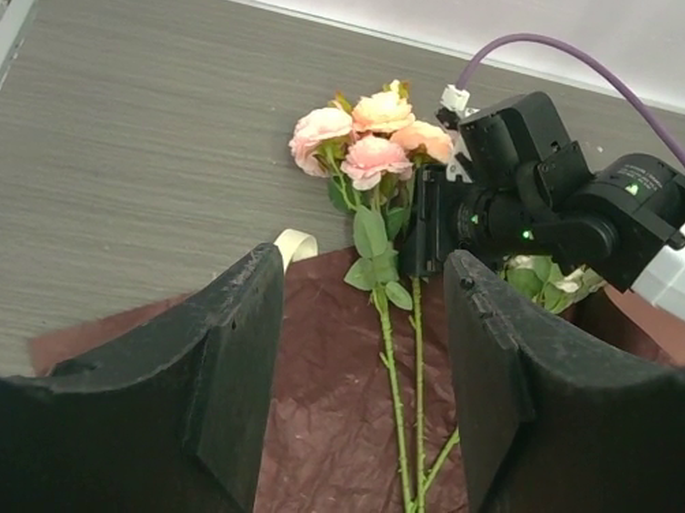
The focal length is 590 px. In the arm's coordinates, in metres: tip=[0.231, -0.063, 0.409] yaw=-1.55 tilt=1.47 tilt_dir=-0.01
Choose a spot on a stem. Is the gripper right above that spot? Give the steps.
Stem: pixel (385, 309)
Going straight down, the gripper lands at: (219, 478)
Offset right in the image ≈ 0.130 m
Offset up in the image ≈ 0.148 m
Image right, in the arm's axes = (cos(yaw), sin(yaw)) = (cos(-1.55), sin(-1.55)) = (0.021, -1.000)
Image up, in the arm's axes = (-sin(yaw), cos(yaw)) = (1.000, 0.021)
Move = offset right * image right + offset up * image up = 0.130 * (0.021, -1.000) + 0.148 * (1.000, 0.021) = (0.151, -0.127) m
Target = tip + move = (0.231, -0.063) + (0.151, -0.127) = (0.382, -0.190) m
Distance to move = sqrt(0.151^2 + (-0.127)^2) = 0.197 m
Lined up (within 0.02 m)? 0.197 >= 0.02, so no
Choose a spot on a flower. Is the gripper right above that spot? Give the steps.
Flower: pixel (377, 157)
Going straight down, the gripper lands at: (219, 478)
Offset right in the image ≈ 0.108 m
Offset up in the image ≈ 0.290 m
Image right, in the arm's axes = (cos(yaw), sin(yaw)) = (cos(-1.55), sin(-1.55)) = (0.021, -1.000)
Image up, in the arm's axes = (-sin(yaw), cos(yaw)) = (1.000, 0.021)
Move = offset right * image right + offset up * image up = 0.108 * (0.021, -1.000) + 0.290 * (1.000, 0.021) = (0.292, -0.102) m
Target = tip + move = (0.231, -0.063) + (0.292, -0.102) = (0.523, -0.165) m
Distance to move = sqrt(0.292^2 + (-0.102)^2) = 0.309 m
Lined up (within 0.02 m)? 0.309 >= 0.02, so no
